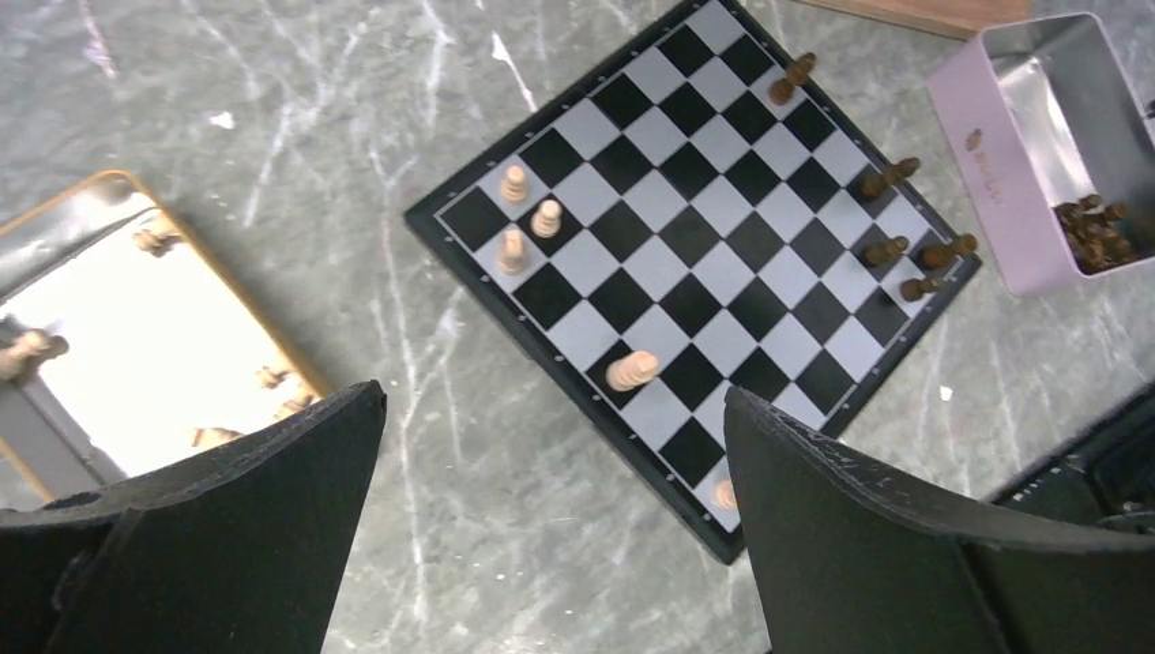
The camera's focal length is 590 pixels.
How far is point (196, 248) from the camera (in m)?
0.291
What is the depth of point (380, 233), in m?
0.356
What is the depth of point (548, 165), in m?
0.366
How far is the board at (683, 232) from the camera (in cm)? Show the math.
Physical size ≈ 27.8 cm
Opposite edges: (557, 97), (854, 414)
Apparent size = √((854 − 557)² + (414 − 97)²) = 434 px
Depth = focal length × physical size / apparent size = 590 × 27.8 / 434 = 37.8 cm
